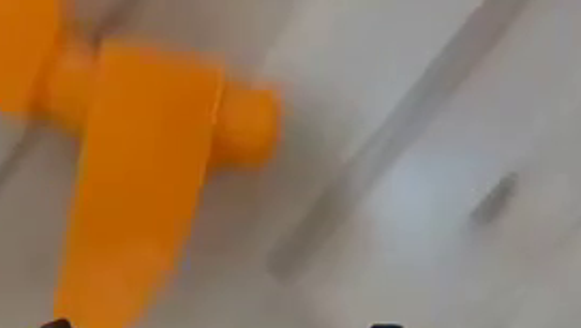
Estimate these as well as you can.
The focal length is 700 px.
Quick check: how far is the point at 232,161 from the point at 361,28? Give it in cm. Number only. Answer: 6.4
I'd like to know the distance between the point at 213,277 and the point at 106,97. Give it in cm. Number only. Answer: 7.7
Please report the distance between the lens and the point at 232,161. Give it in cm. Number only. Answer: 21.9
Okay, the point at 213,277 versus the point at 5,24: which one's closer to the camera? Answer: point at 5,24
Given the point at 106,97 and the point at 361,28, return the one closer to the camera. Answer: point at 106,97
